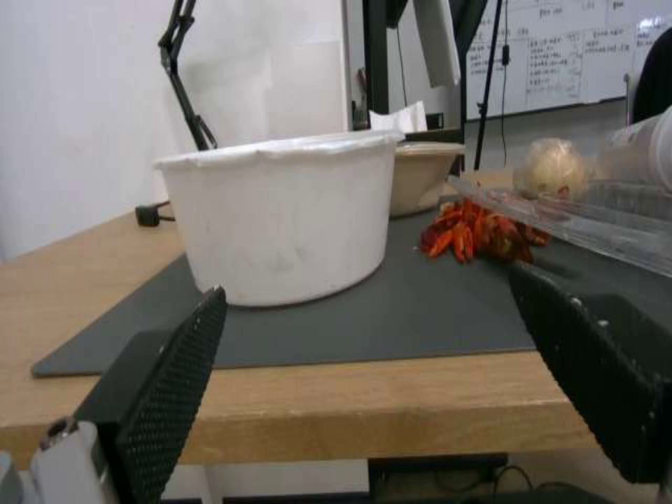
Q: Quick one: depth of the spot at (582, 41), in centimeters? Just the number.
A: 215.2
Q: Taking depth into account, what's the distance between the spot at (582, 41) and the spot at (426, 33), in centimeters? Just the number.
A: 154.3
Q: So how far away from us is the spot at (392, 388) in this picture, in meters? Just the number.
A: 0.176
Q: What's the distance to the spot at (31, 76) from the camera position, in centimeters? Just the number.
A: 76.9
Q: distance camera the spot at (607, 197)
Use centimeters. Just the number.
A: 35.7
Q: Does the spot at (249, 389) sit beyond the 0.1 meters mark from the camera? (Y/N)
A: Y
